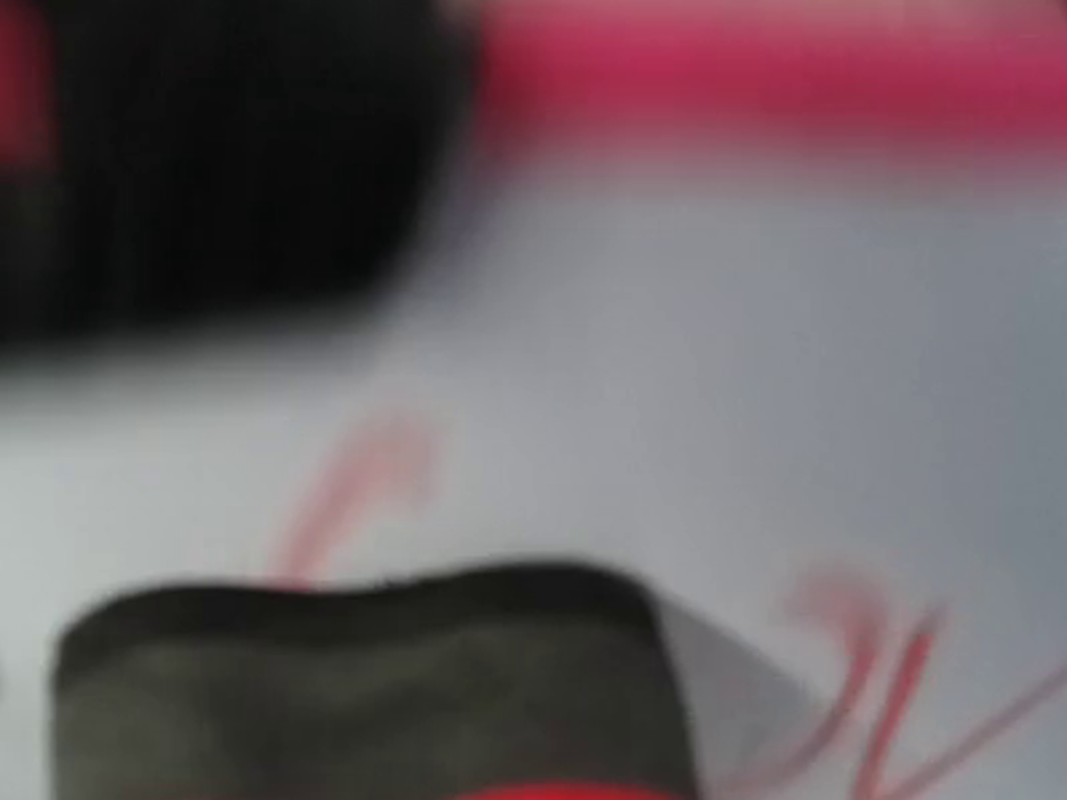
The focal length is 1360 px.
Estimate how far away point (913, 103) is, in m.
0.06
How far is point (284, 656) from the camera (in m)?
0.08
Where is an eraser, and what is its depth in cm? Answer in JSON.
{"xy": [375, 731], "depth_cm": 7.6}
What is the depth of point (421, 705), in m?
0.08
